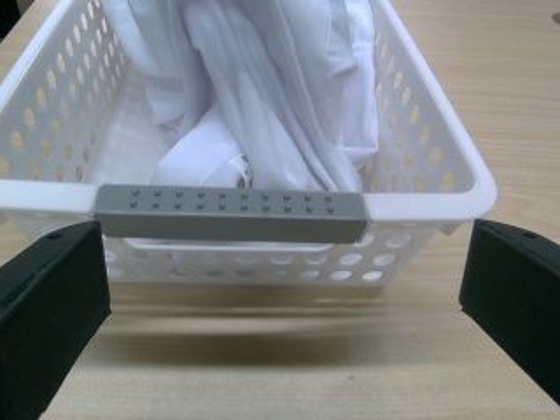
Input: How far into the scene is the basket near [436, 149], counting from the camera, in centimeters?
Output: Roughly 15.6 cm
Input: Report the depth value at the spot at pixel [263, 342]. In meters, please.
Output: Roughly 0.162 m
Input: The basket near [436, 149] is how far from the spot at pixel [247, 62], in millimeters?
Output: Roughly 82 mm
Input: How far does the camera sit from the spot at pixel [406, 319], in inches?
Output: Roughly 7.0 in
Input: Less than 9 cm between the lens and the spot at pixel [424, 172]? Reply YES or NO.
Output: NO
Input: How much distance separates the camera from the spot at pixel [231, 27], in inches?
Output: Roughly 5.7 in
